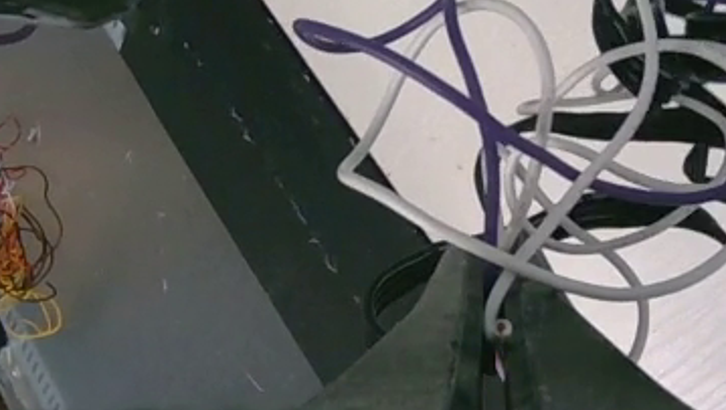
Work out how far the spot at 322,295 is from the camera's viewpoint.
0.491 metres.
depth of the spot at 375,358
0.095 metres.
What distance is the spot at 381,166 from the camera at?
0.433 metres.
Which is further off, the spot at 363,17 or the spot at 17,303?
The spot at 17,303.
